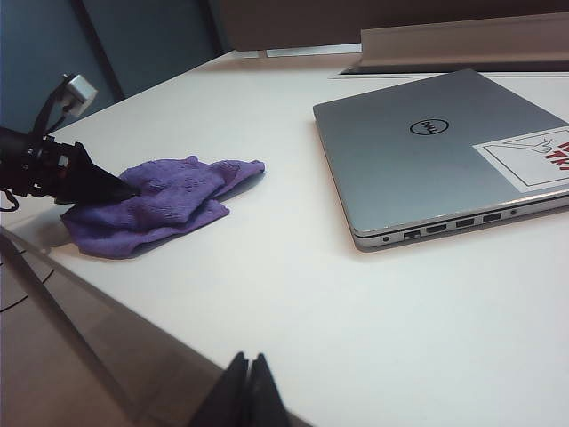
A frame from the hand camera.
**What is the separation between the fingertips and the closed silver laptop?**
362 millimetres

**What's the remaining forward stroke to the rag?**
292 millimetres

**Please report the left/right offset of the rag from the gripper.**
Left: 120 millimetres

